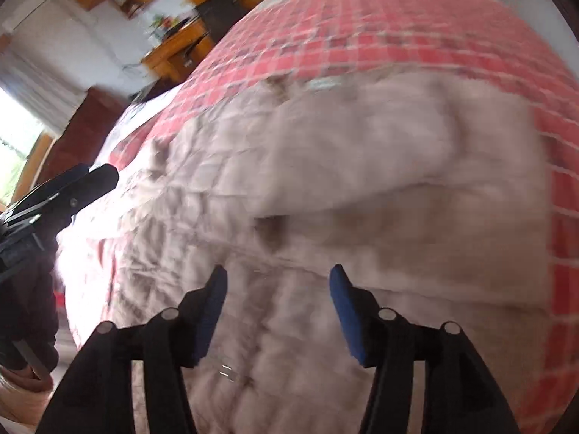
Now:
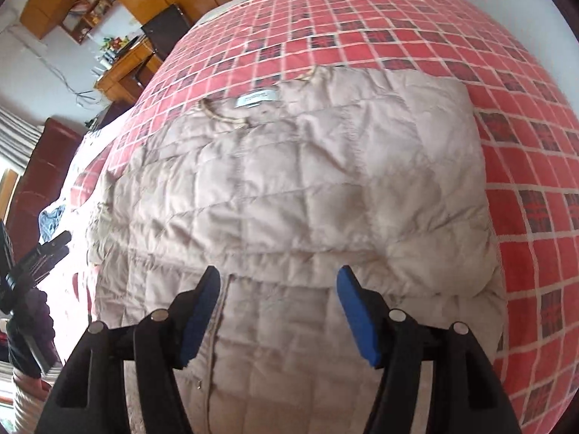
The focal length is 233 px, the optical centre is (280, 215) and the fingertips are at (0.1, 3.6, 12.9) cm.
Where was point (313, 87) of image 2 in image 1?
[389, 82]
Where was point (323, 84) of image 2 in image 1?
[399, 80]
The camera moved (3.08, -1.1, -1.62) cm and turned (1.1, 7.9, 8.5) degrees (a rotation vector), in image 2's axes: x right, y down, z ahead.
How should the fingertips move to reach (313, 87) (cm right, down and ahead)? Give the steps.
In image 1: (389, 82)
Lens distortion: too large to triangulate
Estimated depth ≈ 24.4 cm
Right of the camera ≈ 4.0 cm
Down from the camera ≈ -15.2 cm
From the fingertips = (right, down, depth) - fingertips = (4.0, -15.2, 24.4) - (0.1, 3.6, 12.9) = (3.9, -18.8, 11.5) cm
Between the fingers? no
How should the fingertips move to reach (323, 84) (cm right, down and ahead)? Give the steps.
In image 1: (399, 80)
Lens distortion: too large to triangulate
Estimated depth ≈ 24.1 cm
Right of the camera ≈ 5.1 cm
Down from the camera ≈ -15.6 cm
From the fingertips = (right, down, depth) - fingertips = (5.1, -15.6, 24.1) - (0.1, 3.6, 12.9) = (5.0, -19.2, 11.2) cm
Between the fingers? no
